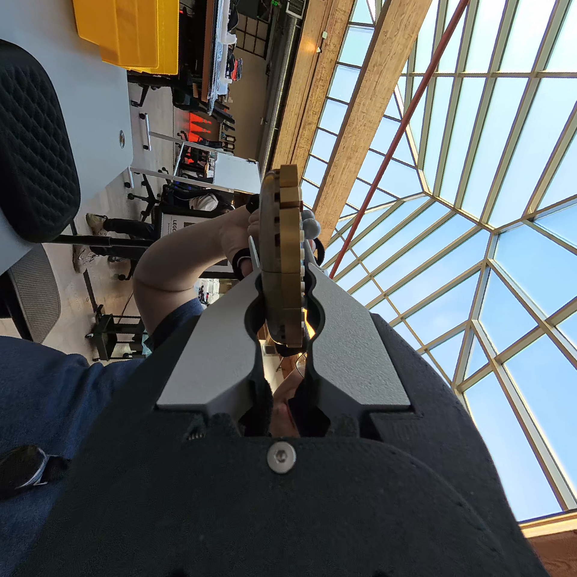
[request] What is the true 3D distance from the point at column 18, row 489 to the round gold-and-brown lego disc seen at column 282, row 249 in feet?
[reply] 0.8 ft
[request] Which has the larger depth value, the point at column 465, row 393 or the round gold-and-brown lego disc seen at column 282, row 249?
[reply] the point at column 465, row 393
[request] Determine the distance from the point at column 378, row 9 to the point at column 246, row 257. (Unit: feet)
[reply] 24.4 ft
